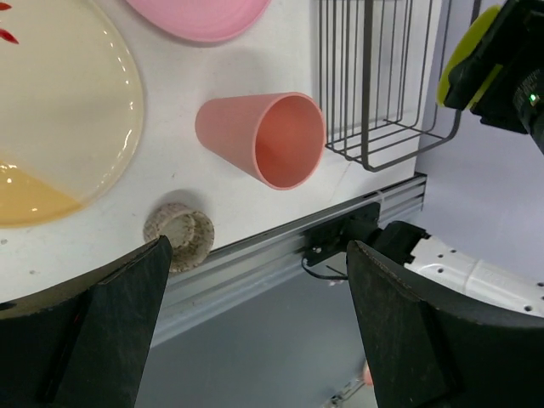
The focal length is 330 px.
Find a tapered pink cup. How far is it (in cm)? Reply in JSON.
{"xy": [270, 135], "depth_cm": 36.5}
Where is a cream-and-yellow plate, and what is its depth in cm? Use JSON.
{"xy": [72, 95], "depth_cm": 28.3}
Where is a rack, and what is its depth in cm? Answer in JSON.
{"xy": [382, 51], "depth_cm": 52.8}
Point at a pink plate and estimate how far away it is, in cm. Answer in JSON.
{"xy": [195, 20], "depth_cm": 32.9}
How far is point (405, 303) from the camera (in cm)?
8.5
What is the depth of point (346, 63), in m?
0.454
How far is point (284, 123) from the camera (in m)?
0.343
